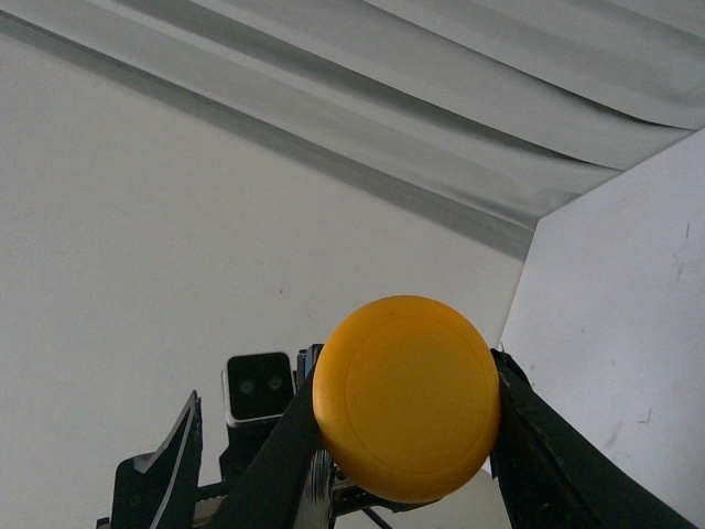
I'm about to grab the yellow button. How wide is it?
35 millimetres

